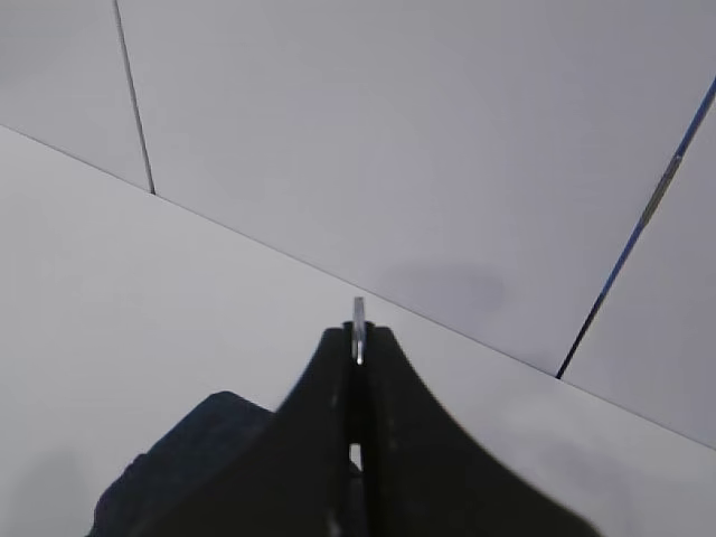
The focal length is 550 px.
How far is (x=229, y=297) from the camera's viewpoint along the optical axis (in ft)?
1.47

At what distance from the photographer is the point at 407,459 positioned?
71 mm

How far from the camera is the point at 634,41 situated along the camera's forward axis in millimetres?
266

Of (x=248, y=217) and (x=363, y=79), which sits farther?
(x=248, y=217)

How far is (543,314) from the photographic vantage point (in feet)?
1.26

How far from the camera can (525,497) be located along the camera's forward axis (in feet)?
0.20

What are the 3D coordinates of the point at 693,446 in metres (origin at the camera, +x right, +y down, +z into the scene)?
(0.225, 0.135, 0.374)

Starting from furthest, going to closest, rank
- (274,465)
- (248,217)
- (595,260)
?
1. (248,217)
2. (595,260)
3. (274,465)

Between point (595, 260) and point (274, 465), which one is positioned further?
point (595, 260)

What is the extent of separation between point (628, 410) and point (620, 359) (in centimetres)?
4.8

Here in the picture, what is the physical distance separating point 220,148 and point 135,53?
3.90 inches

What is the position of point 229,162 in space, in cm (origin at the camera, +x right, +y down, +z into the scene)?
(-11.0, -7.2, 46.2)

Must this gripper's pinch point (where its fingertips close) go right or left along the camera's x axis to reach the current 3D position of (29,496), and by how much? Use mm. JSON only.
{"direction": "left", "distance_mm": 190}

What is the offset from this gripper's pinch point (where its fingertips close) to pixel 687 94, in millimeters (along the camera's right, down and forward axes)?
(159, -100, 146)

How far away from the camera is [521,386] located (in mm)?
402

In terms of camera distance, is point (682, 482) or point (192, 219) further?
point (192, 219)

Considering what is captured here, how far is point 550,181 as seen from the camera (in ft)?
1.07

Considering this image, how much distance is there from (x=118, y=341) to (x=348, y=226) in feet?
0.63

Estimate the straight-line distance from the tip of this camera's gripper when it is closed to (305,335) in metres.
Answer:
0.31

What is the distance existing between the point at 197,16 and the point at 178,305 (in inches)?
8.55

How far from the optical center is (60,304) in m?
0.43

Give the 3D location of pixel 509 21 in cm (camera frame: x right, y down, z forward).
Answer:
(7.8, -11.8, 28.9)

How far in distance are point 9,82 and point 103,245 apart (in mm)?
230

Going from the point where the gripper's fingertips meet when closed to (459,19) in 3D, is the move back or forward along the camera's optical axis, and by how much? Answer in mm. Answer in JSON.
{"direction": "forward", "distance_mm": 180}

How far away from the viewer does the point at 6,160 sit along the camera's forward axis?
0.58 meters

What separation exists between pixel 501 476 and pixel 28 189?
0.59 m

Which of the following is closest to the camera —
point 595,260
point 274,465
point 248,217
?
point 274,465
